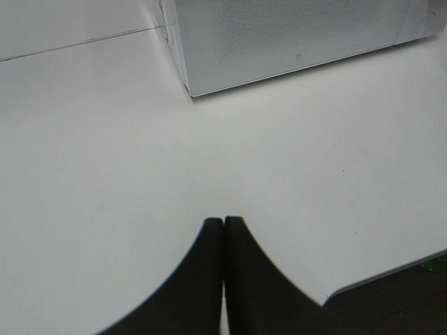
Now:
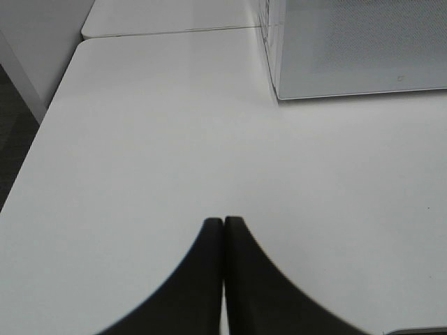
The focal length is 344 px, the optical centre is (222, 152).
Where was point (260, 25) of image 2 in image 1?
[159, 25]
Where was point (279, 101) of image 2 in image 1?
[192, 98]
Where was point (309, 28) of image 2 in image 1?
[204, 23]
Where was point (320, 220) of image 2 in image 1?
[252, 205]
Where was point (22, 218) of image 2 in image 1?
out of view
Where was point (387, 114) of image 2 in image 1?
[294, 92]
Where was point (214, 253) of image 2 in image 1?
on the gripper
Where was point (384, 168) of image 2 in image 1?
[300, 143]
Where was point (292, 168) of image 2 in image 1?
[217, 161]
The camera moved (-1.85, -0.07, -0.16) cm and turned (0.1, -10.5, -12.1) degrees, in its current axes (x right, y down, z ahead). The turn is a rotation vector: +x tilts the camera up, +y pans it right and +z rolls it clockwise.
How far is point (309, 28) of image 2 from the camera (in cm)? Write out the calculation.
Match in image 1: (204, 23)
Lens distortion: small
Without the rotation = (204, 23) rotated by (-0.1, 10.5, 12.1) degrees = (295, 28)
Parallax in x = 295 - 309 = -14 px
Pixels from centre = 295 - 222 = 73 px
Depth = (focal length * move right - pixels from centre * move ahead) / parallax = (344 * (-1.85) - 73 * (-0.16)) / (-14) = (-636.4 - (-11.68)) / (-14) = -624.72 / (-14) = 44.6 cm
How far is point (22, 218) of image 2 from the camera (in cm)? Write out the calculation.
Match in image 1: out of view, so can't triangulate
Depth by eye ≈ 42.7 cm
